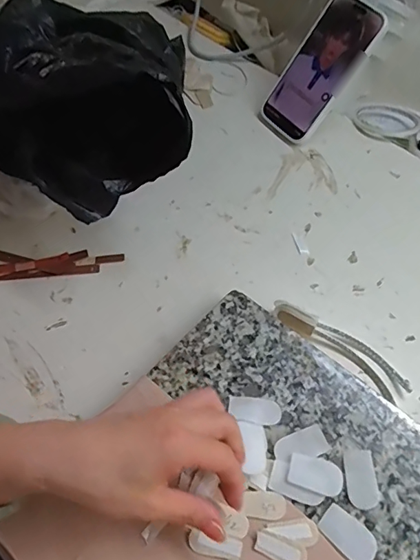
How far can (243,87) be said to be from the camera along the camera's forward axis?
660 millimetres

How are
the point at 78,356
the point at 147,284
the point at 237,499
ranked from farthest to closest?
1. the point at 147,284
2. the point at 78,356
3. the point at 237,499

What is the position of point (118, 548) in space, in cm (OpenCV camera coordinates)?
(-6.6, 19.5, 33.2)

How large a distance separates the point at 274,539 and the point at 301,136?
0.455 metres

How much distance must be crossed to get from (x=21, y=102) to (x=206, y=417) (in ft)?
1.047

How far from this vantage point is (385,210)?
54.0cm

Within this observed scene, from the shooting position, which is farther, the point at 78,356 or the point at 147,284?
the point at 147,284

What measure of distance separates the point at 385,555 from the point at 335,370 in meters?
0.145

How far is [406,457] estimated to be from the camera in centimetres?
36.8

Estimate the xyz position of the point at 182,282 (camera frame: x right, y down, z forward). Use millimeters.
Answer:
(-29, 3, 485)

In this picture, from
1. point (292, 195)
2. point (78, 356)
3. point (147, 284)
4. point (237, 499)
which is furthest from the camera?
point (292, 195)

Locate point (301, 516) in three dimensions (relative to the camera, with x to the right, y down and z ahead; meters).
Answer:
(0.068, 0.177, 0.341)

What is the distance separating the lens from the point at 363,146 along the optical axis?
60.0cm

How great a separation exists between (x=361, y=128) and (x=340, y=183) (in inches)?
4.14

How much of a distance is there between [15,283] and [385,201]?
42.5 cm

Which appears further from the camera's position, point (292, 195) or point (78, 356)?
point (292, 195)

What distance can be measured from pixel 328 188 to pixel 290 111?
0.117 meters

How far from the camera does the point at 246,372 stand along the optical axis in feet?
1.332

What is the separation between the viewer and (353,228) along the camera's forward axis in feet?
1.723

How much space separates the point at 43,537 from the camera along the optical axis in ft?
1.089

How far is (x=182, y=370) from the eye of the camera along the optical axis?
0.407 metres

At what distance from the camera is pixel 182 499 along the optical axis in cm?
30.3

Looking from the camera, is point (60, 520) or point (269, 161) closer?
point (60, 520)
